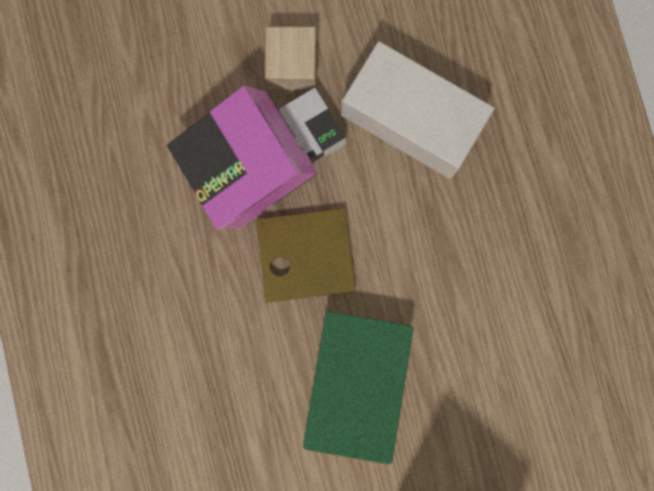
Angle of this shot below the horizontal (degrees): 84°
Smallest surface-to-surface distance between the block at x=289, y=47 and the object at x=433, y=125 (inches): 1.1 inches
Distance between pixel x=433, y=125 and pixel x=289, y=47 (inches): 4.7 inches
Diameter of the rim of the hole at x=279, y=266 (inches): 0.6 inches
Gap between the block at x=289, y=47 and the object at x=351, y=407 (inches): 6.6 inches
